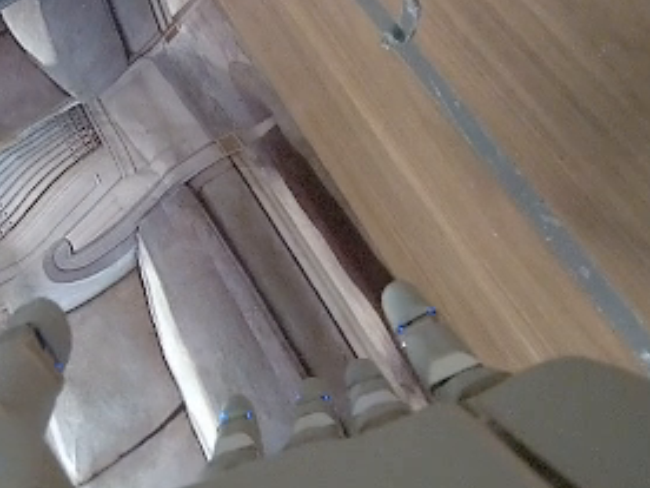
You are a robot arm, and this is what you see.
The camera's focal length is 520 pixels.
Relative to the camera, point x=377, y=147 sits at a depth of 0.402 meters.
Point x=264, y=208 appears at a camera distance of 0.554 meters.
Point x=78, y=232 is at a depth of 0.579 meters.
